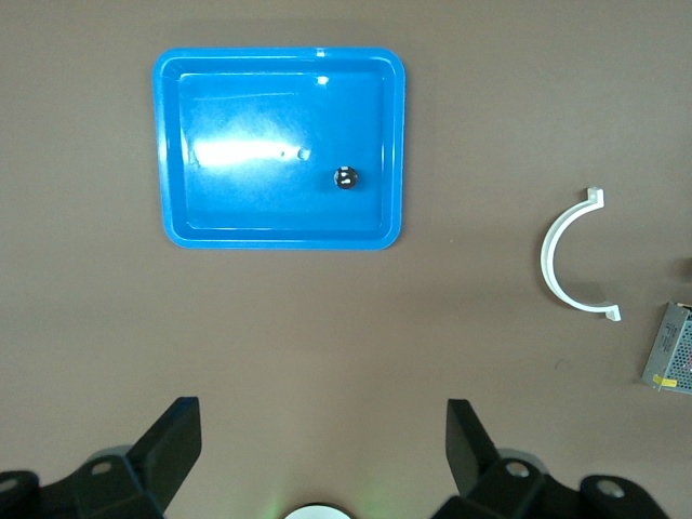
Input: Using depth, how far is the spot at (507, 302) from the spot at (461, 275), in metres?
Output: Somewhere around 0.084 metres.
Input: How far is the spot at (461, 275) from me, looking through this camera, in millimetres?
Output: Roughly 623 millimetres from the viewpoint.
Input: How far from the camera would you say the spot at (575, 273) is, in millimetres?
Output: It's 622 millimetres away.
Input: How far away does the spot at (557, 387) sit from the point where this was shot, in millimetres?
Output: I'd say 658 millimetres.
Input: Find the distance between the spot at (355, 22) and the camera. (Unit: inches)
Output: Somewhere near 21.9 inches.
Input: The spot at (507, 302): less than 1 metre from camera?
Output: Yes
